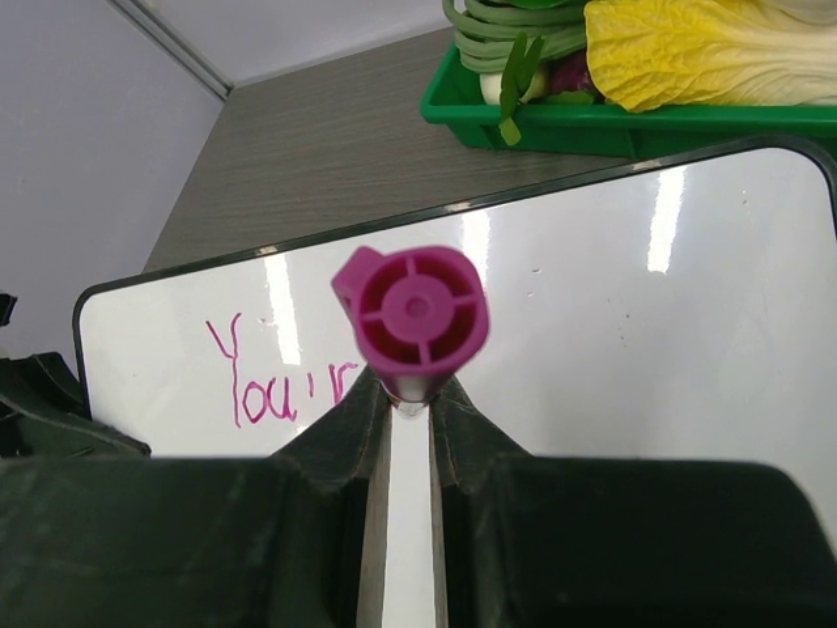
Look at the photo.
Suppose someone pokes the writing so it slides left in the picture; does it go away from the centre or toward the centre of the frame?
Away from the centre.
Where should a robot be, left or right of the writing, to pull it away from the side edge of the picture it's nearest?
Right.
